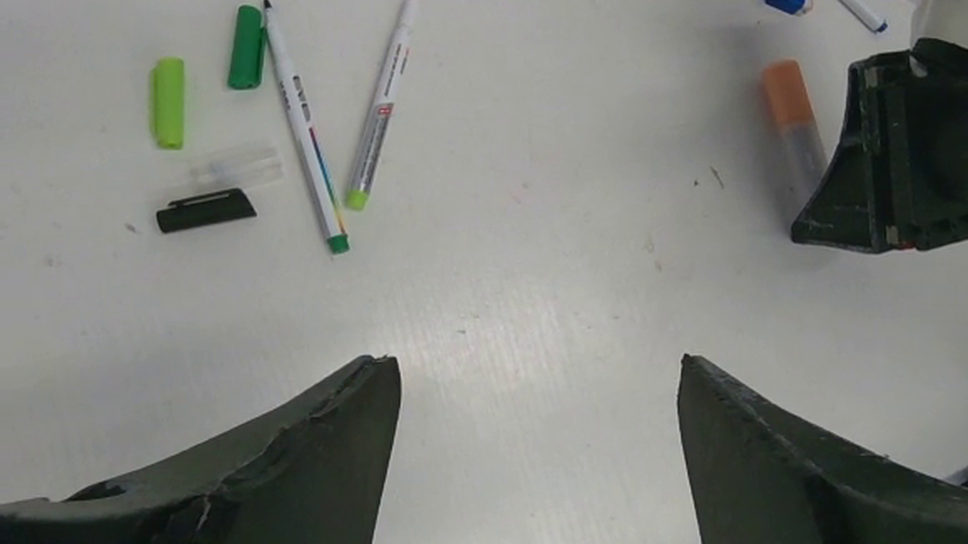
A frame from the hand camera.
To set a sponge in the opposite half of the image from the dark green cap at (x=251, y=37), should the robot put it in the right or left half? right
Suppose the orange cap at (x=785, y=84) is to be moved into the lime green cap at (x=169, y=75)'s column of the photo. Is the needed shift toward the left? yes
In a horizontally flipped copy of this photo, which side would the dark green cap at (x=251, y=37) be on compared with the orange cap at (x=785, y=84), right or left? right
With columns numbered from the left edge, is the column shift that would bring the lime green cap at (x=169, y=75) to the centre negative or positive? positive
